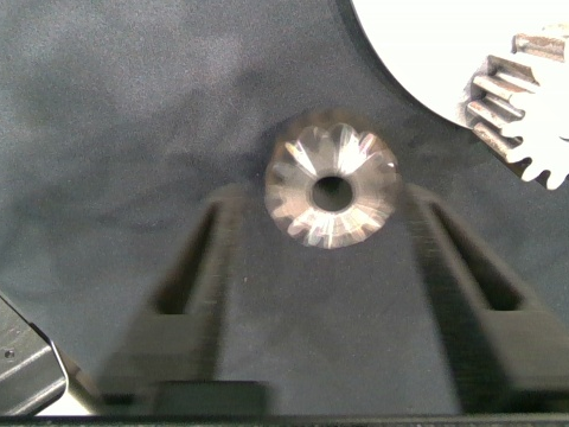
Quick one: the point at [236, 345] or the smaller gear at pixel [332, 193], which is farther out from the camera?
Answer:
the point at [236, 345]
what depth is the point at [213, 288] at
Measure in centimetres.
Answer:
8.4 centimetres
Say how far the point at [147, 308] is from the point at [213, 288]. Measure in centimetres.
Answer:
1.4 centimetres
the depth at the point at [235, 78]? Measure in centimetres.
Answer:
13.2 centimetres
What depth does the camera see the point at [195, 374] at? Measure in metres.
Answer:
0.066 metres
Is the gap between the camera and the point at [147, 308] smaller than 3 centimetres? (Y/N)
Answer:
N
